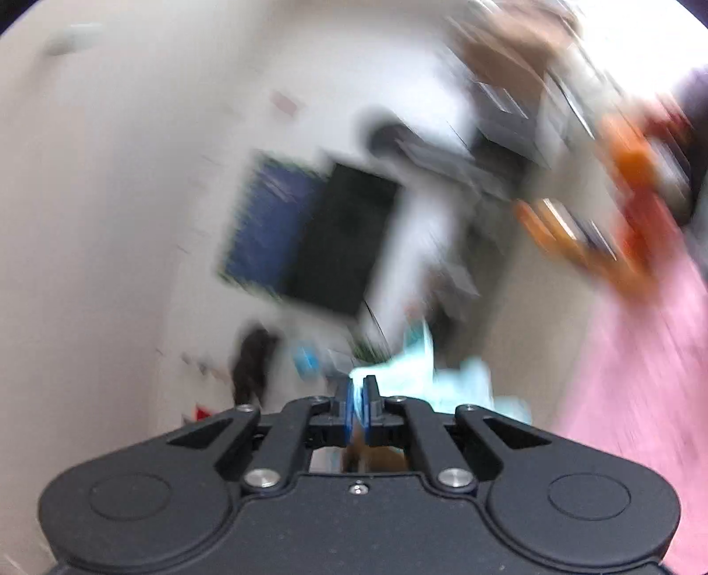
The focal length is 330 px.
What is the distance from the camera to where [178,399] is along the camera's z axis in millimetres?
2834

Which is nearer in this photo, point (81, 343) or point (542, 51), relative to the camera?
point (542, 51)

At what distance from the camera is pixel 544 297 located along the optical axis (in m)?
1.616

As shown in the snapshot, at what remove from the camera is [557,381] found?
4.066ft

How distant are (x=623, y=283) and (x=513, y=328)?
155.8 centimetres

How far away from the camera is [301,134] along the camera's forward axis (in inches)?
97.64

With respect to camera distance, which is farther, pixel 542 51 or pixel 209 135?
pixel 209 135

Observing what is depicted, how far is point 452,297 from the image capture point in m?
2.355

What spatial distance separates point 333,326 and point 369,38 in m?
2.683

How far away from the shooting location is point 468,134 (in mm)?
2239

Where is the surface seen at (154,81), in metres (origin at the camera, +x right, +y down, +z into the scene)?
(-1.403, -1.520, 1.511)

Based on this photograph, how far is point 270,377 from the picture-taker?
8.531 feet

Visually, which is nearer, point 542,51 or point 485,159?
point 542,51

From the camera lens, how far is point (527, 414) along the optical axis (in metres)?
1.364

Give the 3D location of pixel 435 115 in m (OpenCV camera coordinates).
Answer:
(0.621, -1.572, 2.359)

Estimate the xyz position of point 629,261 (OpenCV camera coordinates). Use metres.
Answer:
(0.473, -0.076, 0.431)

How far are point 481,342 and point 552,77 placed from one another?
1.874m

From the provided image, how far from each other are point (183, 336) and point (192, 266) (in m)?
0.662

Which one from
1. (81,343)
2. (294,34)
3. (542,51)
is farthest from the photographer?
(294,34)

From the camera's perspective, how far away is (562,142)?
5.818 ft

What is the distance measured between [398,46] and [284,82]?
1.099m

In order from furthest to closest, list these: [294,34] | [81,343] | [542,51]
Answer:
[294,34] > [81,343] > [542,51]

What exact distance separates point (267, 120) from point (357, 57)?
1008mm
